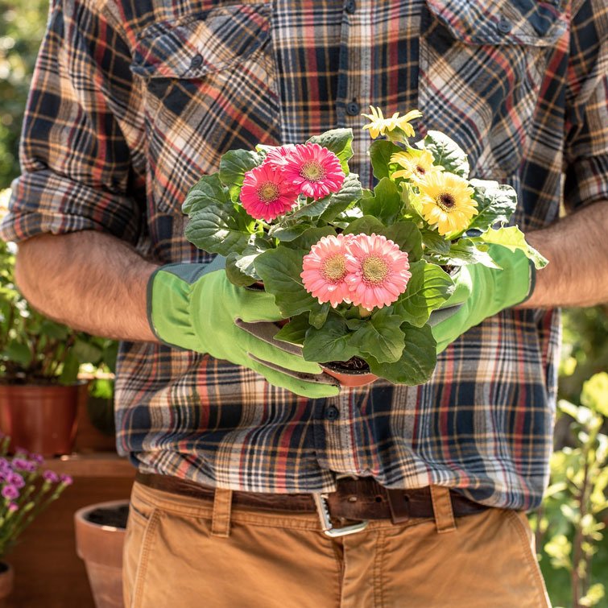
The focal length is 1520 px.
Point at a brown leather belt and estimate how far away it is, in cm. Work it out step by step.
Pixel: (334, 502)
Edges: (136, 480), (484, 509)
Apparent size = √((484 − 136)² + (509 − 480)²) = 349 px
Real size ≈ 33.7 cm
Depth = focal length × real size / apparent size = 1520 × 33.7 / 349 = 146.8 cm
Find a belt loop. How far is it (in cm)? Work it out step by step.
Pixel: (221, 513)
Edges: (221, 537), (222, 488)
Apparent size = √((222 − 221)² + (537 − 488)²) = 49 px
Real size ≈ 4.8 cm
Depth = focal length × real size / apparent size = 1520 × 4.8 / 49 = 148.9 cm
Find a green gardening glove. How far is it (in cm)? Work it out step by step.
Pixel: (229, 326)
Edges: (150, 278), (337, 392)
Apparent size = √((337 − 150)² + (392 − 278)²) = 219 px
Real size ≈ 20.2 cm
Depth = focal length × real size / apparent size = 1520 × 20.2 / 219 = 140.2 cm
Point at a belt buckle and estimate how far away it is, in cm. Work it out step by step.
Pixel: (328, 519)
Edges: (312, 498), (355, 533)
Apparent size = √((355 − 312)² + (533 − 498)²) = 55 px
Real size ≈ 5.3 cm
Depth = focal length × real size / apparent size = 1520 × 5.3 / 55 = 146.5 cm
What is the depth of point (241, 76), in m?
1.536
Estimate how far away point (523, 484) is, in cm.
152.6
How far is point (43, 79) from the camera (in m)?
1.612
